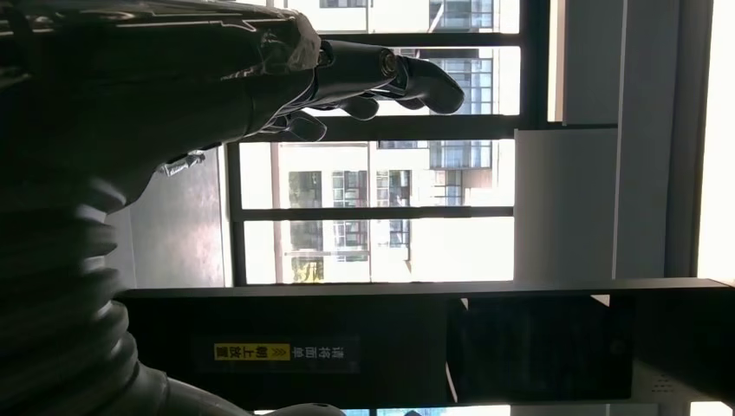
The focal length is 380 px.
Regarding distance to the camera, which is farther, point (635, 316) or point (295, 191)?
point (295, 191)

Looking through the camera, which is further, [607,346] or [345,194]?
[345,194]

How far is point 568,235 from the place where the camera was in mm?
2254

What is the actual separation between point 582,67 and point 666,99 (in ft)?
1.572

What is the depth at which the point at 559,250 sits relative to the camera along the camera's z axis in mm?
2258

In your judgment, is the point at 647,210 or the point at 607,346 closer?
the point at 607,346

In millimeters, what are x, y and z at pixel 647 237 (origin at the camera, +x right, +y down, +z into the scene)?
(1598, 160, 2116)

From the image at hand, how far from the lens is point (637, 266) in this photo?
2.118m

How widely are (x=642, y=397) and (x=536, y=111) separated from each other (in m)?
2.254

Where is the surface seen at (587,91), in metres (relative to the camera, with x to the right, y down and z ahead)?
(1.340, -0.725, 2.271)

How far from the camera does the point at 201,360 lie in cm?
43.3

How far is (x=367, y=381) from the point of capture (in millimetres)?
439

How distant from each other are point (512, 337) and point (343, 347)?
0.196 meters

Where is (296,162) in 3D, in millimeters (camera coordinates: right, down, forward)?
(-474, -317, 2501)

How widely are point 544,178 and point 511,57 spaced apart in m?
0.826

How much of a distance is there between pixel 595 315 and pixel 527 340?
0.082 metres

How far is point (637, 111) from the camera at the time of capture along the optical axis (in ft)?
6.911

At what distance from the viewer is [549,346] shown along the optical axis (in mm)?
431

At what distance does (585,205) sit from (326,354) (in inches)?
89.69

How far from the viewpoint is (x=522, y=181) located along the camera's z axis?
2.282m

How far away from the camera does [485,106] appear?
7.995 feet
